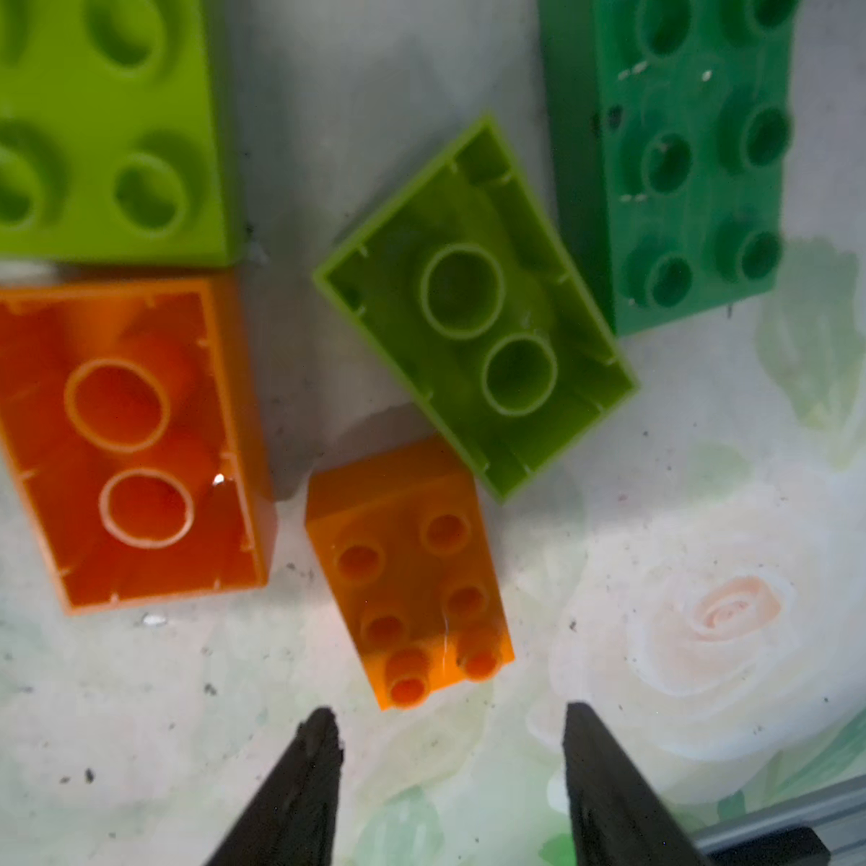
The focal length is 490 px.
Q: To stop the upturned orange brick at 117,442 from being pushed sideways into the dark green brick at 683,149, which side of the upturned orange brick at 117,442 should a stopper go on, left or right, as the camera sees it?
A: Right
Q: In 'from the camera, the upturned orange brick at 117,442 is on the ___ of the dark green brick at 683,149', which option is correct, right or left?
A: Left
